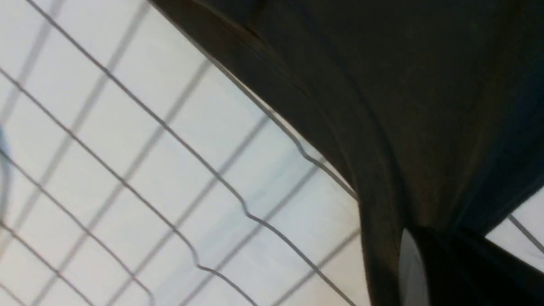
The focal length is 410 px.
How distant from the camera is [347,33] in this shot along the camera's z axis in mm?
204

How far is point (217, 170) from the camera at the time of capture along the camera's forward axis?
0.237 meters

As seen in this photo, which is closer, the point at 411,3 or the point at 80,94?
the point at 411,3

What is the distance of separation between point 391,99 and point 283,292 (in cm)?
13.2

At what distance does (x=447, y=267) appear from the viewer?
0.093 meters

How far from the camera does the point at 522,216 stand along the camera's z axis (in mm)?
206

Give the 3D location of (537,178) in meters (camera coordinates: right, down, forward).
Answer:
(0.125, 0.012, 0.193)

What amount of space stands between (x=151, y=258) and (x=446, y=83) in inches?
8.02

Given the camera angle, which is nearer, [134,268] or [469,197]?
[469,197]

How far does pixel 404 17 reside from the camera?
0.196m

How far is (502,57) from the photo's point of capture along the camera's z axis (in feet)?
0.621

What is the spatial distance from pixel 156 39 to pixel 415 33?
132mm

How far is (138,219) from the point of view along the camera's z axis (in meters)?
0.260

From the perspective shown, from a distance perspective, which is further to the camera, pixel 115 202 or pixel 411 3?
pixel 115 202

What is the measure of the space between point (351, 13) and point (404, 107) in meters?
0.053

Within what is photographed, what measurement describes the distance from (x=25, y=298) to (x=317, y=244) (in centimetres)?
22.4

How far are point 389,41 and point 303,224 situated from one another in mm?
109

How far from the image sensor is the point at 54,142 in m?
0.256

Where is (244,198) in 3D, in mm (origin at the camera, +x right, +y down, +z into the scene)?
(-16, 26, 239)

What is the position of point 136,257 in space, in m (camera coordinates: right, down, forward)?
(-0.088, 0.068, 0.269)

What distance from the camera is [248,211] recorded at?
24.1 cm
